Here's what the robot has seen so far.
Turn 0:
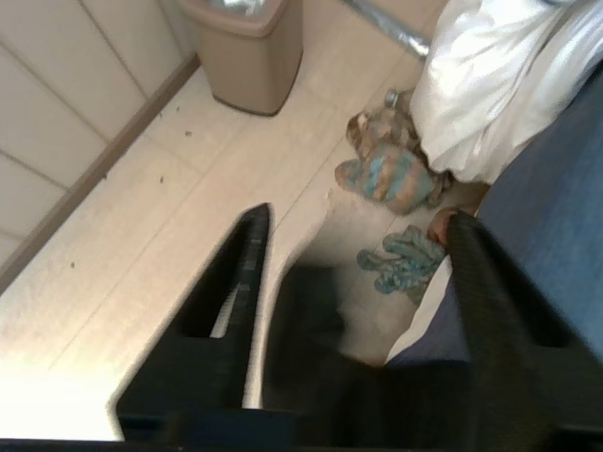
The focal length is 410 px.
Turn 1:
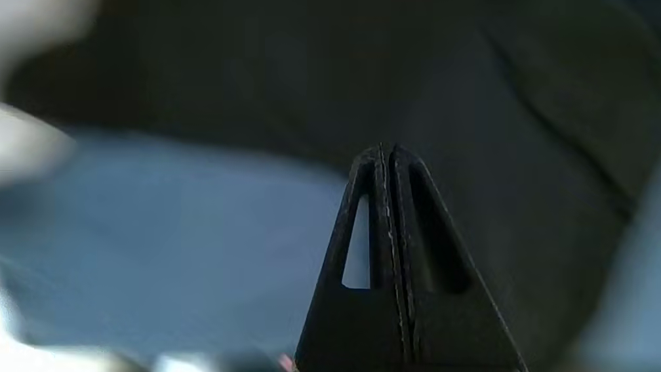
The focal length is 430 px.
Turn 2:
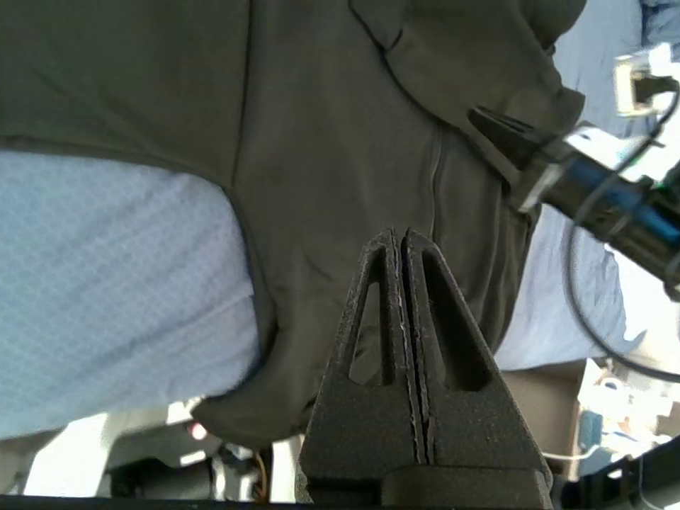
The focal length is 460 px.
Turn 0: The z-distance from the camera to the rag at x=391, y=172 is 83 cm.
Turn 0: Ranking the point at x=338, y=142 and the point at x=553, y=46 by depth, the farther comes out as the point at x=338, y=142.
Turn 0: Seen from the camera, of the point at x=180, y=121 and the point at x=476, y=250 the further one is the point at x=180, y=121.
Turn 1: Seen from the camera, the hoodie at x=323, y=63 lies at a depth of 32 cm.
